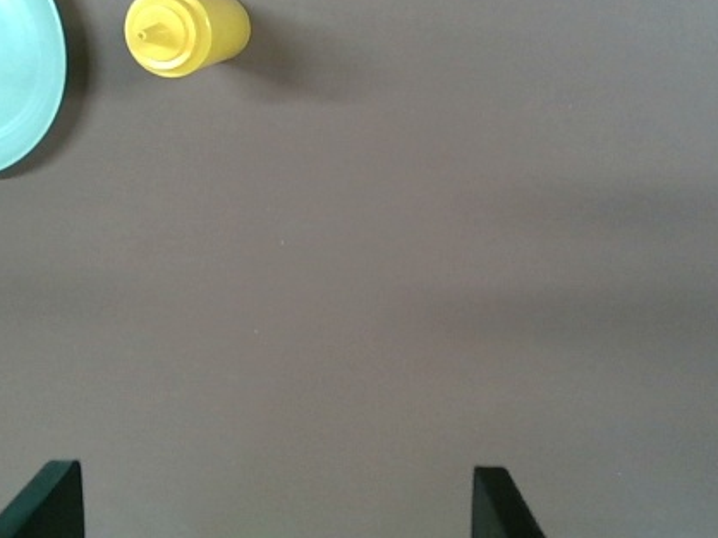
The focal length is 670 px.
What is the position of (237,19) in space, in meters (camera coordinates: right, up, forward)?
(-0.082, 0.169, 0.440)

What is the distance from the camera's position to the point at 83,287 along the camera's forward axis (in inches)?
21.69

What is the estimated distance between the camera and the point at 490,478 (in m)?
0.145

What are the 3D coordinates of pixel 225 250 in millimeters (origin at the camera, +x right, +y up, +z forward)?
(-109, 16, 537)

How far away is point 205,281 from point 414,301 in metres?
0.174

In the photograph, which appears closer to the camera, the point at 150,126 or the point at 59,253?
the point at 150,126

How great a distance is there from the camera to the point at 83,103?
0.496 metres

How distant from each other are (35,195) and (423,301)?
0.327 meters

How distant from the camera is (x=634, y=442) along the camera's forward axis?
59.6cm

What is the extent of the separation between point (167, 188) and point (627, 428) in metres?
0.440

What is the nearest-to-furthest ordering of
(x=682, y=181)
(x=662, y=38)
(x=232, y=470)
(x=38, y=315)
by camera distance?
(x=662, y=38) < (x=682, y=181) < (x=38, y=315) < (x=232, y=470)

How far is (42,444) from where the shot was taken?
1.992 ft

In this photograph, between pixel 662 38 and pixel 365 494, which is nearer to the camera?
pixel 662 38

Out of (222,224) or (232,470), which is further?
(232,470)

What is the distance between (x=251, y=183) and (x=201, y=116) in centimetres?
6.4

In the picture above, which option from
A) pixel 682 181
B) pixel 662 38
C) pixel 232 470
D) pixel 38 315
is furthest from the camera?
pixel 232 470

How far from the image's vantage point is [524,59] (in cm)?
48.2

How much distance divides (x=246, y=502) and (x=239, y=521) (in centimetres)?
2.4

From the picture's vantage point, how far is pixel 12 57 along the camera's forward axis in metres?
0.479

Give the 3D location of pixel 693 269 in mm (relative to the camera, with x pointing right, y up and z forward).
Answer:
(265, 1, 539)

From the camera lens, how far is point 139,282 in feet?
1.801

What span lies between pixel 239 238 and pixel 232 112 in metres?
0.101

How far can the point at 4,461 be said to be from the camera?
61.5 centimetres
